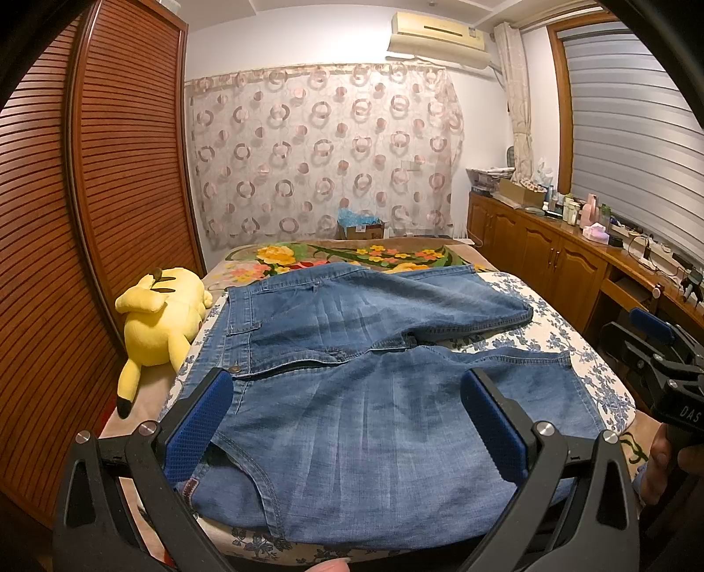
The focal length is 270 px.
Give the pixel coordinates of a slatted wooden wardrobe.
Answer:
(110, 198)

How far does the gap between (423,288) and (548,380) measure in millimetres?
261

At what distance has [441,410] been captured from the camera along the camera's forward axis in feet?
0.842

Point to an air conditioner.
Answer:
[437,32]

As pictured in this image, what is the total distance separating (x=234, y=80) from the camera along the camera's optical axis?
145.4cm

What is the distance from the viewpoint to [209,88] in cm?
144.0

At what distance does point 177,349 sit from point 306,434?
43.8cm

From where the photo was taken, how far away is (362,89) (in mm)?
1640

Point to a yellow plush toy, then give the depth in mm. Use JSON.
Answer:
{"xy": [161, 317], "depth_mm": 554}

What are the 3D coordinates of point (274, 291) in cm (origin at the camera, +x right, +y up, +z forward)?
(-12.9, 0.9, 49.2)

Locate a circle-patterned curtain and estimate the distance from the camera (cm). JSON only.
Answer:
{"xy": [325, 149], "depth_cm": 186.6}

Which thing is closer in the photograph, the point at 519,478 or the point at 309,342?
the point at 519,478

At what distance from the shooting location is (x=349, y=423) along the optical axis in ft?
0.822

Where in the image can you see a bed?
[585,369]

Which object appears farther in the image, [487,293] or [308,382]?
[487,293]

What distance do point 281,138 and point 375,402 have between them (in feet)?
6.748

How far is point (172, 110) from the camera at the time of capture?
81.4cm

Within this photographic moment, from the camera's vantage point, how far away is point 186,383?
0.303 m

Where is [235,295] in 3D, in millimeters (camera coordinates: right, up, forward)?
(-204, 2, 485)

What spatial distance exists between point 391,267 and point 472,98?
1.823 m

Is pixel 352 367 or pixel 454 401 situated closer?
pixel 454 401

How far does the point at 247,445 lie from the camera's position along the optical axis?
0.707ft
